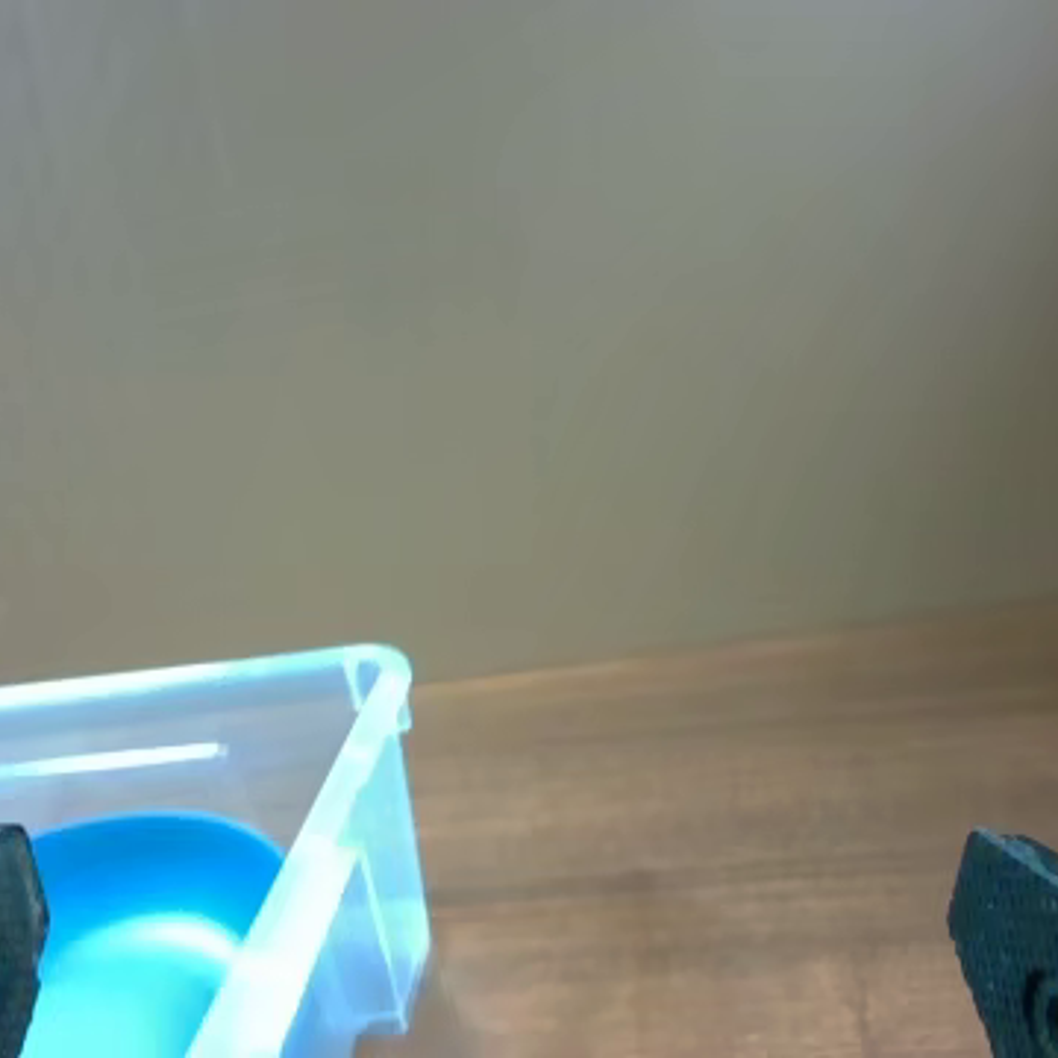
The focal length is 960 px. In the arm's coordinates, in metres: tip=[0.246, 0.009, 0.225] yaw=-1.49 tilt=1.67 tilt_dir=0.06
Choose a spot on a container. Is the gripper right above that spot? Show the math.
Container: at (248, 747)
Spot straight below the gripper: below the picture
Error right in the picture ≈ -0.155 m
Error up in the picture ≈ 0.301 m
Picture right, in the arm's axes = (cos(yaw), sin(yaw)) = (cos(-1.49), sin(-1.49)) = (0.081, -0.997)
Picture up, in the arm's axes = (-sin(yaw), cos(yaw)) = (0.997, 0.081)
Move = error right · picture right + error up · picture up = -0.155 · (0.081, -0.997) + 0.301 · (0.997, 0.081) = (0.288, 0.179) m
Target = tip + move = (0.246, 0.009) + (0.288, 0.179) = (0.534, 0.188) m
Distance to move = √(0.288² + 0.179²) = 0.339 m
Lined up (within 0.02 m)? 0.339 ≥ 0.02, so no
